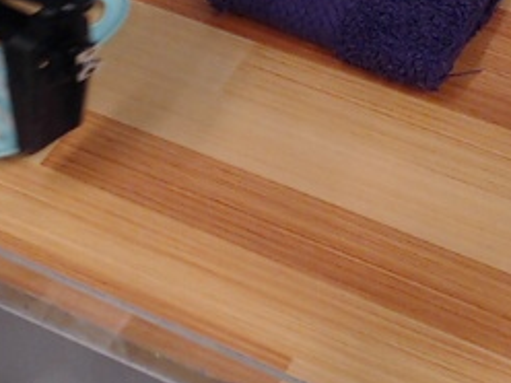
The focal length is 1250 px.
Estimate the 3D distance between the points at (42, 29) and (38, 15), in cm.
0.5
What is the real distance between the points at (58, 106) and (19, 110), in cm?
1.8
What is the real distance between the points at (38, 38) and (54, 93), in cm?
3.3
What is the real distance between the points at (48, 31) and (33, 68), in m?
0.01
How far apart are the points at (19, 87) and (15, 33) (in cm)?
1.9
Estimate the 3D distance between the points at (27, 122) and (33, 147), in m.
0.01
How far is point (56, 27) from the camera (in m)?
0.41
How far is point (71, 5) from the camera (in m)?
0.40
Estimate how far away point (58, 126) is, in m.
0.44
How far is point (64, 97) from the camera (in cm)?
44.0
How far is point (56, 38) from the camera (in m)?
0.41
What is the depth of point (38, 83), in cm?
41.3
